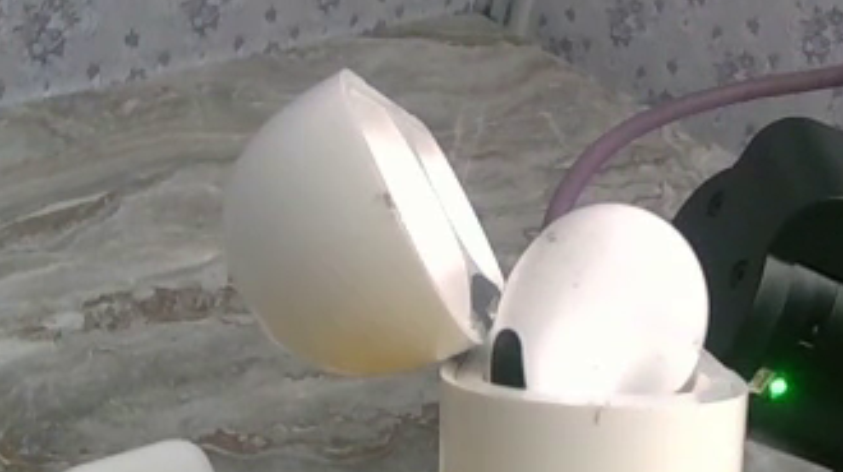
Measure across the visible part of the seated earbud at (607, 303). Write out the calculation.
Real size ≈ 1.5 cm
Endpoints: (501, 303), (706, 303)
Size in pixels = 706 − 501 = 205 px
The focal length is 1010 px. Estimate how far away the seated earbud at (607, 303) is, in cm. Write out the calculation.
Distance = focal length × real size / size in pixels = 1010 × 1.5 / 205 = 7.4 cm
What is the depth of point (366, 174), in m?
0.073
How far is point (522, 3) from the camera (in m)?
0.958
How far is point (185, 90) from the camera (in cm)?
65.9
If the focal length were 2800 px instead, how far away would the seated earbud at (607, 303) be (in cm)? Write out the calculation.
Distance = focal length × real size / size in pixels = 2800 × 1.5 / 205 = 20.5 cm
